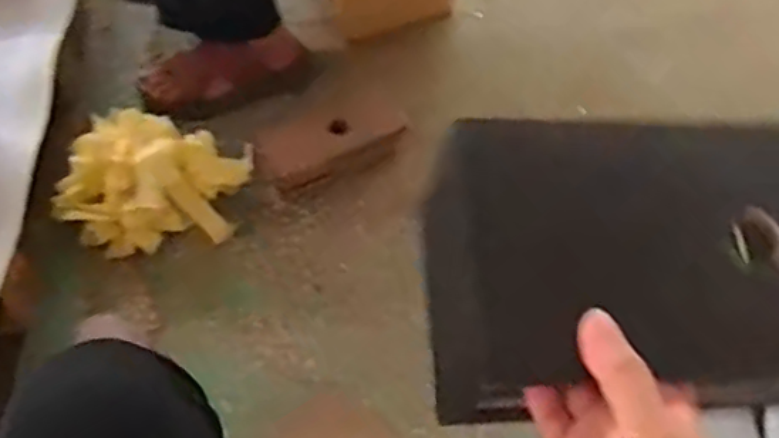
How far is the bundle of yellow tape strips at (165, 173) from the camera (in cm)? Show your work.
Opposite edges: (59, 181), (249, 179)
Physical size ≈ 24.3 cm
Apparent size = sqrt((249 - 59)^2 + (181 - 179)^2) = 190 px
Focal length ≈ 800 px
Depth = focal length * physical size / apparent size = 800 * 24.3 / 190 = 102.3 cm
